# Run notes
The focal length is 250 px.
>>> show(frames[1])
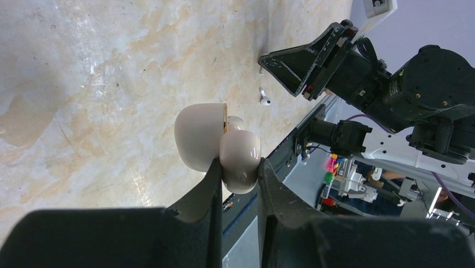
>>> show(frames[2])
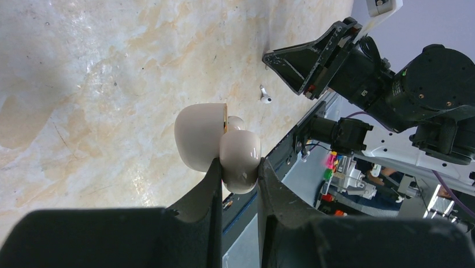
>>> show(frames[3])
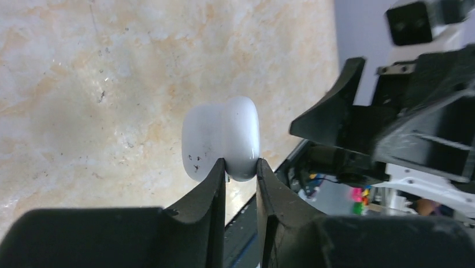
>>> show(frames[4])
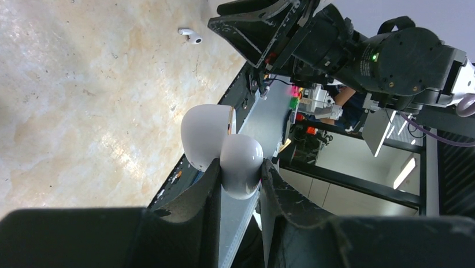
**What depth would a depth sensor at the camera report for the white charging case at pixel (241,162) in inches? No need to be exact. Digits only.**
5

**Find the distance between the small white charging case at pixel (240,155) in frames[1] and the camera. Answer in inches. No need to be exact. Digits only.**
5

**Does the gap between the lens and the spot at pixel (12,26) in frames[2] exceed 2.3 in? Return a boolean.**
True

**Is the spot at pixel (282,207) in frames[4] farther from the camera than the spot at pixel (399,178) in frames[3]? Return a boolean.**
False

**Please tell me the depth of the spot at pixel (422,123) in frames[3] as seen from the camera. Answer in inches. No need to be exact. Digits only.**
7

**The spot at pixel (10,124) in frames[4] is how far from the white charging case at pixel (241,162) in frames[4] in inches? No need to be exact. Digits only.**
6

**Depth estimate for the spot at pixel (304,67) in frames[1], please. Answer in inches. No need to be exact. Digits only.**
13

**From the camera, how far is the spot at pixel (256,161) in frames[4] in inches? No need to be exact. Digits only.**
5

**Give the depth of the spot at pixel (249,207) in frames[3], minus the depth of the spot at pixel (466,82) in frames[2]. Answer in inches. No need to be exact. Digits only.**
7

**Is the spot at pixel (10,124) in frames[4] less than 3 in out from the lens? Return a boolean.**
False

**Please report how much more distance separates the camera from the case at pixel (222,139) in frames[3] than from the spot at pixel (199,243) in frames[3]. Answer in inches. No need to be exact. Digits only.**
3

